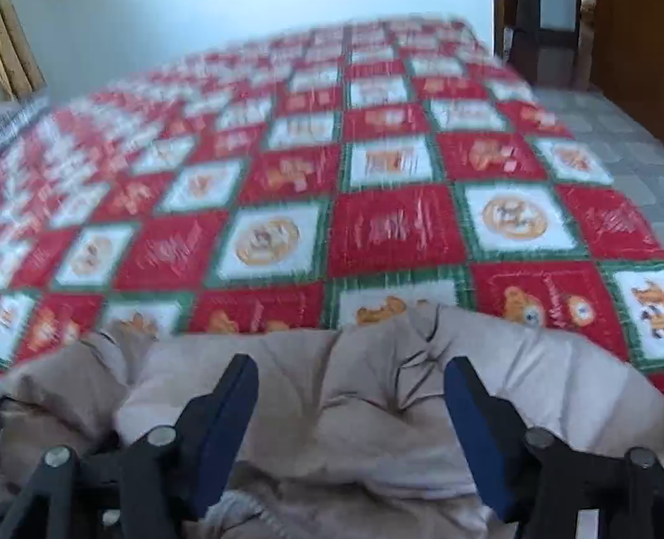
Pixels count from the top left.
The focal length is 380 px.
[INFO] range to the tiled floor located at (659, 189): 1072 millimetres
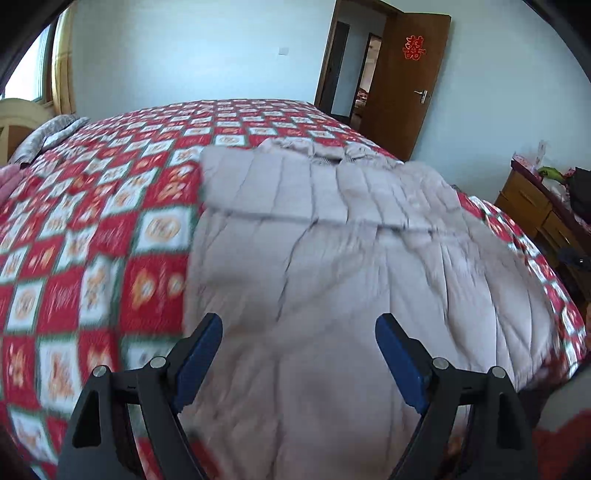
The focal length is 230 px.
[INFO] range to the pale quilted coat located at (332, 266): 220 millimetres
